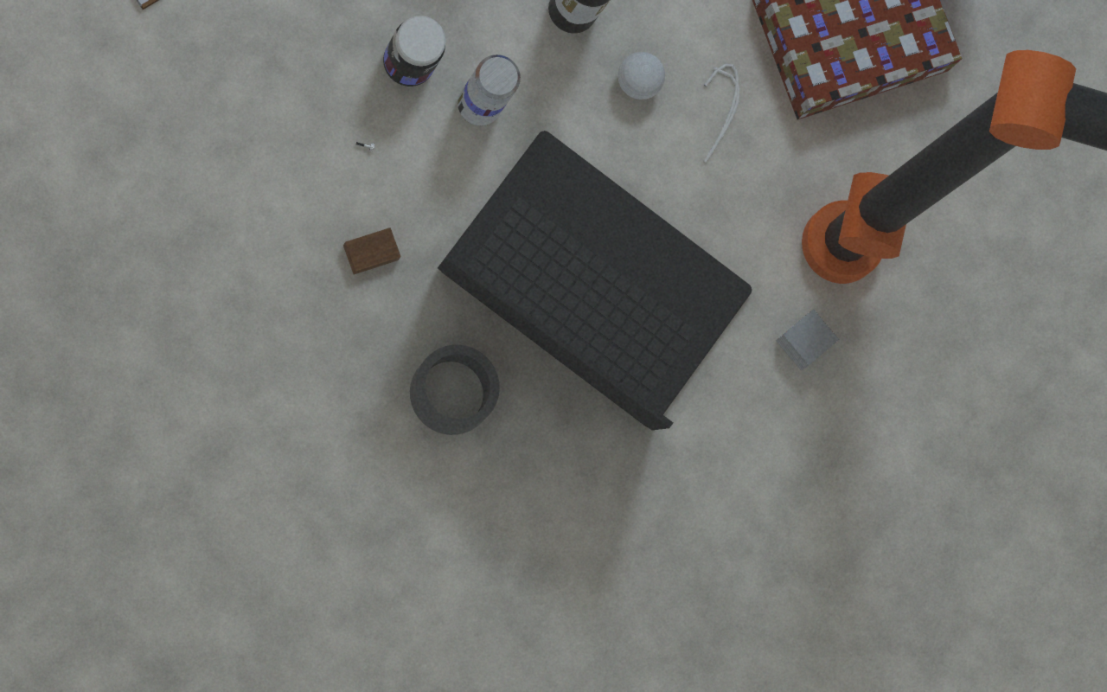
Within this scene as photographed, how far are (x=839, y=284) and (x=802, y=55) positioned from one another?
27.8 cm

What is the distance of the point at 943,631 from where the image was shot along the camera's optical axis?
4263mm

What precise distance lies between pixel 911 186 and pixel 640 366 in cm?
45.0

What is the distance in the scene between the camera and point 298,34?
425.1 centimetres

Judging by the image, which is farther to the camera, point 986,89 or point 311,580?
point 986,89

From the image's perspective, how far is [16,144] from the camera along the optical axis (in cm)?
416.2

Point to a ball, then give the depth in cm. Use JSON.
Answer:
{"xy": [641, 75], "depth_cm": 426.4}

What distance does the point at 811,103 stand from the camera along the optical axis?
168.97 inches

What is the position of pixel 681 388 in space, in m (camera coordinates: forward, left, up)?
(4.247, -0.151, -0.051)

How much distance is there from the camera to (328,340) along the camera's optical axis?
164.89 inches

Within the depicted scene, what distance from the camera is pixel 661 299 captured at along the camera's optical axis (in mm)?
4262

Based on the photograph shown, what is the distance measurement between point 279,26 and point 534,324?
51.5 cm

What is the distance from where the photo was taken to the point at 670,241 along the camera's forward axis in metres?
4.277

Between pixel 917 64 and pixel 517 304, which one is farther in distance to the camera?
pixel 917 64

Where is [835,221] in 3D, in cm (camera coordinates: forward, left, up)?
(425.8, -33.4, 14.7)

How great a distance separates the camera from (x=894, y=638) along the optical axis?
13.944ft

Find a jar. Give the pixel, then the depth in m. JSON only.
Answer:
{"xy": [414, 51], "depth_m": 4.167}

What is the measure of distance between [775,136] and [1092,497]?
581 mm
